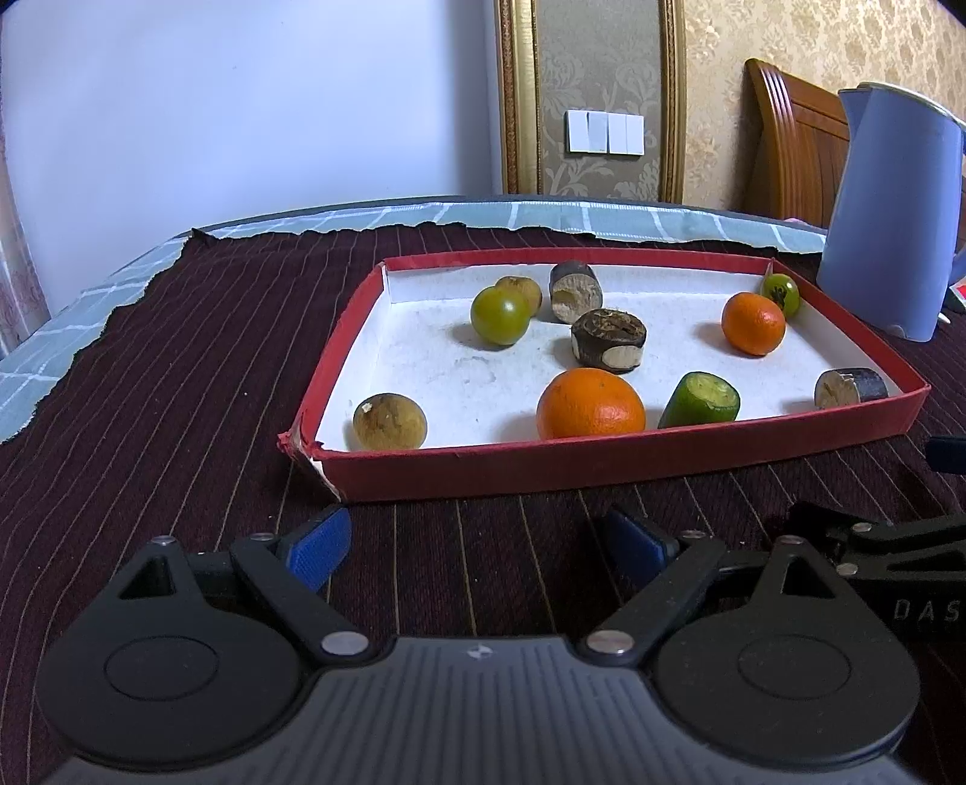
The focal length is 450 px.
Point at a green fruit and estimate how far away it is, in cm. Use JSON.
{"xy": [501, 311], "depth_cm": 24.2}
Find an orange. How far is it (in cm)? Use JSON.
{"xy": [588, 401], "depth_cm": 16.0}
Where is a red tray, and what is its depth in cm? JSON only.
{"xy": [427, 293], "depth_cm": 30.2}
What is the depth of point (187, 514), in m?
0.162
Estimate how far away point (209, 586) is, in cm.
7.8
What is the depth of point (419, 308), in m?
0.300
